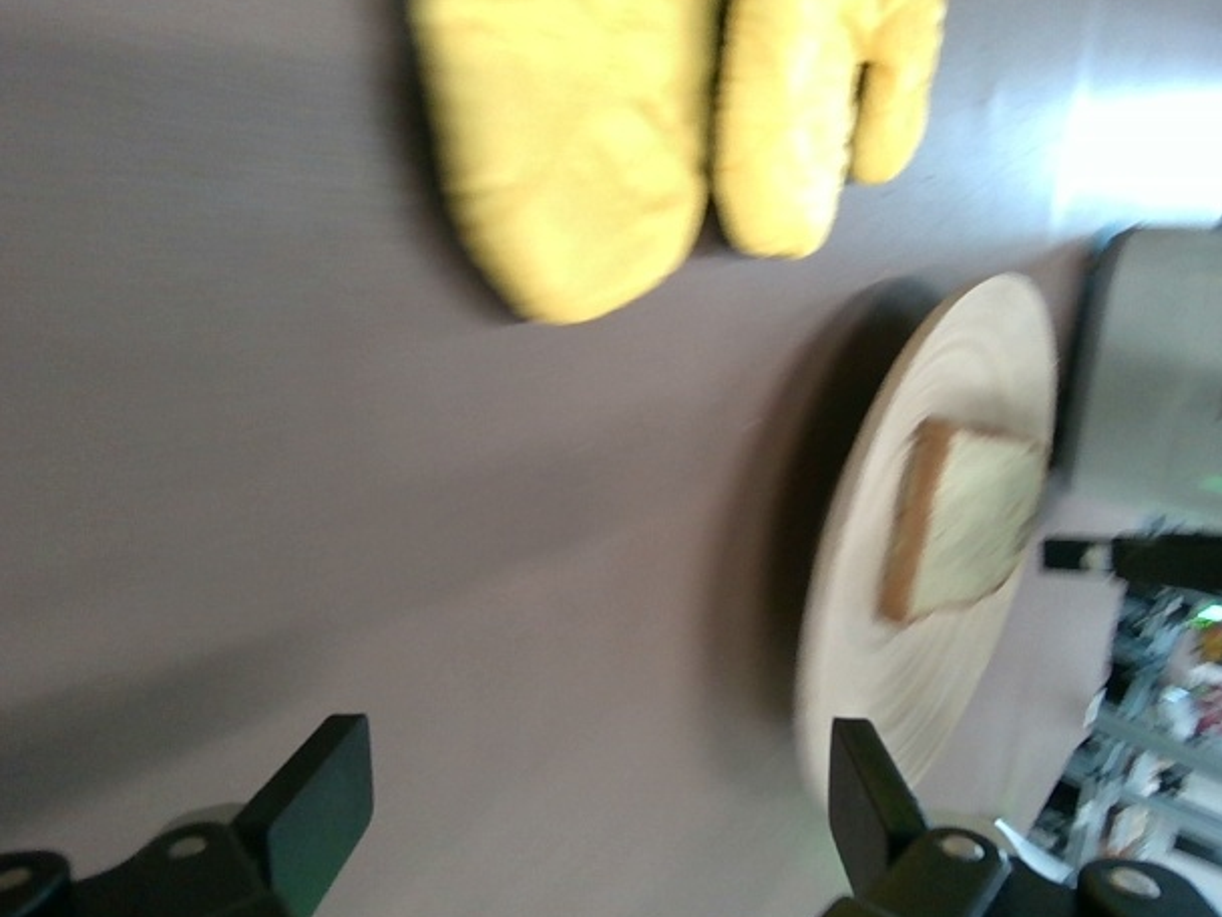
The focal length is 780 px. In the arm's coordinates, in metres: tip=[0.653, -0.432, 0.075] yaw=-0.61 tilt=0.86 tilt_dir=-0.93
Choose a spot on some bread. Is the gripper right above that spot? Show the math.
Bread: at (971, 479)
Where the gripper would land: (397, 635)
Error right in the picture ≈ 0.354 m
Error up in the picture ≈ -0.046 m, ignoring height (the point only appears above the landing spot because of the viewpoint)
Picture right, in the arm's axes = (cos(yaw), sin(yaw)) = (cos(-0.61), sin(-0.61)) = (0.820, -0.573)
Picture up, in the arm's axes = (-sin(yaw), cos(yaw)) = (0.573, 0.820)
Move = error right × picture right + error up × picture up = 0.354 × (0.820, -0.573) + (-0.046) × (0.573, 0.820) = (0.264, -0.241) m
New position = tip + move = (0.653, -0.432) + (0.264, -0.241) = (0.917, -0.673) m
Distance to move = √(0.264² + (-0.241)²) = 0.357 m
Lined up (within 0.02 m)? 0.357 ≥ 0.02, so no
